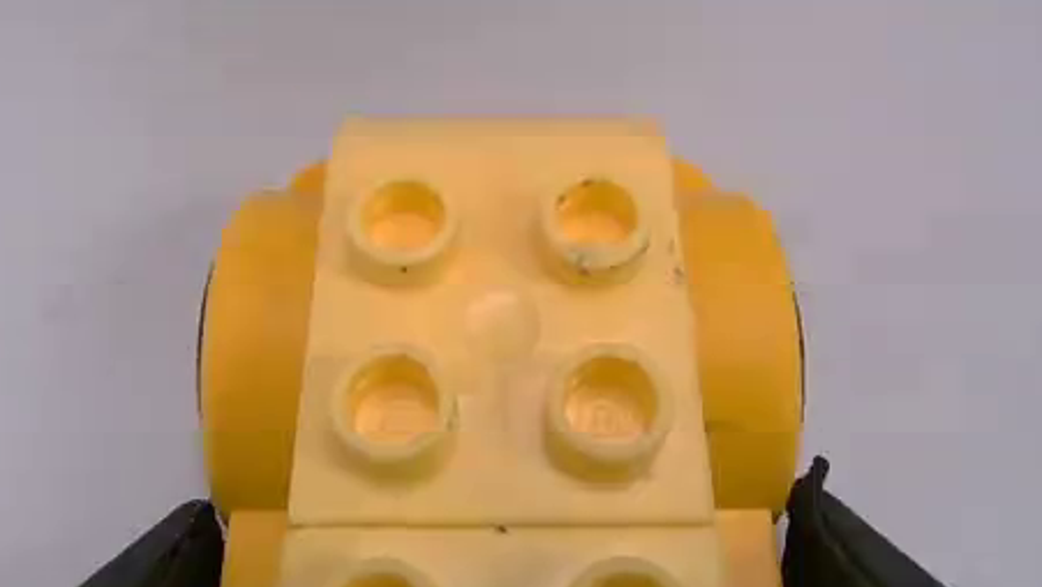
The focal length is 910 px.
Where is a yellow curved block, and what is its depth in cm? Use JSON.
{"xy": [749, 366], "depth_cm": 8.3}
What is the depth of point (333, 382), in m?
0.072
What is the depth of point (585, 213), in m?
0.080
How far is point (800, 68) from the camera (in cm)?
14.2
